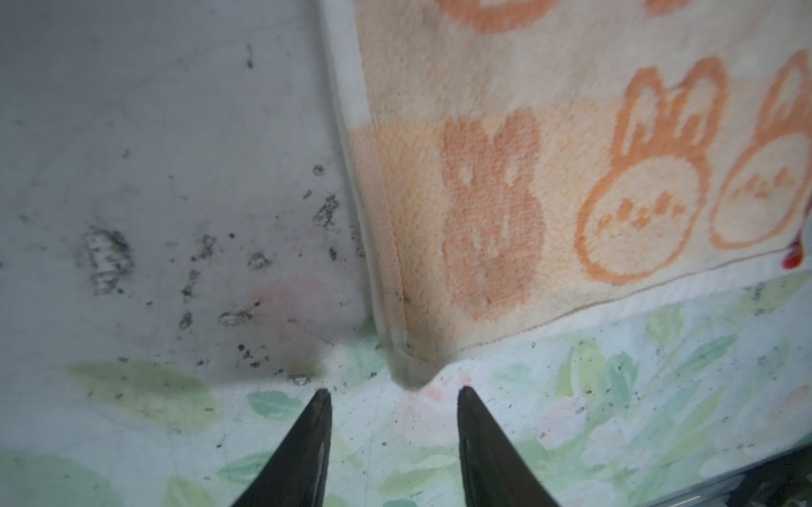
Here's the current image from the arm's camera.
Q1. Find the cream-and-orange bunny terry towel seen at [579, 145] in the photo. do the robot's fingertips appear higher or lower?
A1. The robot's fingertips are lower in the photo.

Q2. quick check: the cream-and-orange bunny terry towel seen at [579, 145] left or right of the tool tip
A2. Should be right.

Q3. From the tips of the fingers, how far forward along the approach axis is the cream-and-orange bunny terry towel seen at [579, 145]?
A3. About 2.4 cm.

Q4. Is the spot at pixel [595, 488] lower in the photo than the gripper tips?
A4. Yes.

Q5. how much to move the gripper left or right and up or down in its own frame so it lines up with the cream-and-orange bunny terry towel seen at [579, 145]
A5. It's 5.4 cm right and 7.5 cm up.

